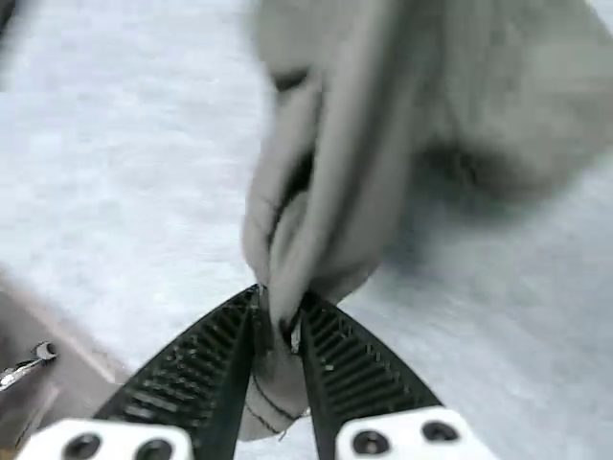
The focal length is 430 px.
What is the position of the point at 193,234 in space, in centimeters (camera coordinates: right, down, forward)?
(-7.5, 0.7, 31.8)

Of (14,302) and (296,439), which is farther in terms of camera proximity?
(14,302)

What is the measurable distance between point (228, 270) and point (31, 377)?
0.201 m

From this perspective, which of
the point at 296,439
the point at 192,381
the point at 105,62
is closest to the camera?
the point at 192,381

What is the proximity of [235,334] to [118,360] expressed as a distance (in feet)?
0.874

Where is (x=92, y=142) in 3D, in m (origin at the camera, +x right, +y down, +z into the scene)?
(-0.163, -0.066, 0.350)

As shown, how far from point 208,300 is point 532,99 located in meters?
0.235

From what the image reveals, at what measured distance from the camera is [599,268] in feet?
0.764

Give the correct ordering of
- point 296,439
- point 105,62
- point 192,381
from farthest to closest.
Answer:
point 105,62 > point 296,439 > point 192,381

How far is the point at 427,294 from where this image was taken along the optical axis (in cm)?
26.3

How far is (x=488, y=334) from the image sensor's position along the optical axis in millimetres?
251

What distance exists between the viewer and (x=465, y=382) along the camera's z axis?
254 mm

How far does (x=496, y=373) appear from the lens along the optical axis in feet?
0.814

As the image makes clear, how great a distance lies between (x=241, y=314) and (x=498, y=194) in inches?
7.48

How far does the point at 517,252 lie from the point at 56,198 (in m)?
0.343

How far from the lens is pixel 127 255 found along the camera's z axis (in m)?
0.336

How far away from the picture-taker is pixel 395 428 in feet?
0.243

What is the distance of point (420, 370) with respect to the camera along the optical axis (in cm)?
26.4

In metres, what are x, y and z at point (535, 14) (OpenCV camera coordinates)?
(0.119, -0.104, 0.216)

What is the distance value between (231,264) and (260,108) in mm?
112

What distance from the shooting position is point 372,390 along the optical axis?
8.7cm

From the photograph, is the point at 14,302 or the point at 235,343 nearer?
the point at 235,343
